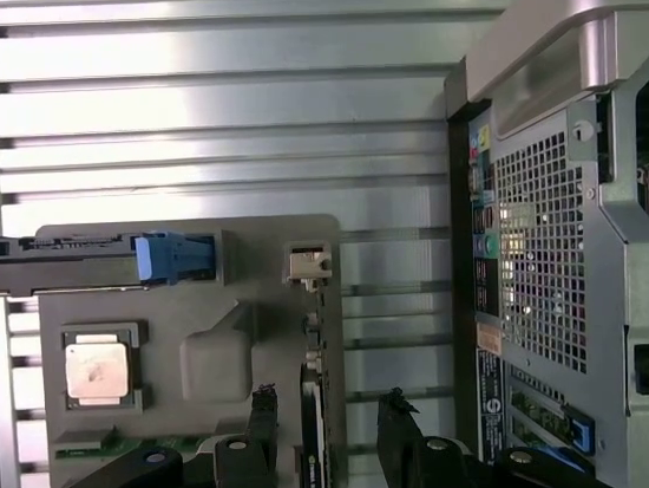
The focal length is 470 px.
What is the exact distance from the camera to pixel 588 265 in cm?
20.2

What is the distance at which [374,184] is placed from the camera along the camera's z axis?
345 millimetres

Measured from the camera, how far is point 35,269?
17.8 centimetres

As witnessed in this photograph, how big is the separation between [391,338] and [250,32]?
0.247 meters

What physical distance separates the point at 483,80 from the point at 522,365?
0.164m

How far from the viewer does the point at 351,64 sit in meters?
0.345

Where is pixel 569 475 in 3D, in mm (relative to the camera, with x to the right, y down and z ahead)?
(49, 46, 91)

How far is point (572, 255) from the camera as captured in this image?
8.44 inches

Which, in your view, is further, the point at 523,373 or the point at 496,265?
the point at 496,265

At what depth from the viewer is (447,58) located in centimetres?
34.7

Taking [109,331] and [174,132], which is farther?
[174,132]

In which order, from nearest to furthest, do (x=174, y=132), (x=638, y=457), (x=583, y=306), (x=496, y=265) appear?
(x=638, y=457), (x=583, y=306), (x=496, y=265), (x=174, y=132)

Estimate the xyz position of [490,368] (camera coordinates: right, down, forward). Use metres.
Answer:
(0.118, 0.088, 0.330)

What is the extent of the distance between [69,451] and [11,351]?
0.090 m

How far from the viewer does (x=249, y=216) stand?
33.5cm

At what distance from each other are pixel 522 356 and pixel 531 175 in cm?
10.1

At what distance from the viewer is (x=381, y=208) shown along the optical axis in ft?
1.132
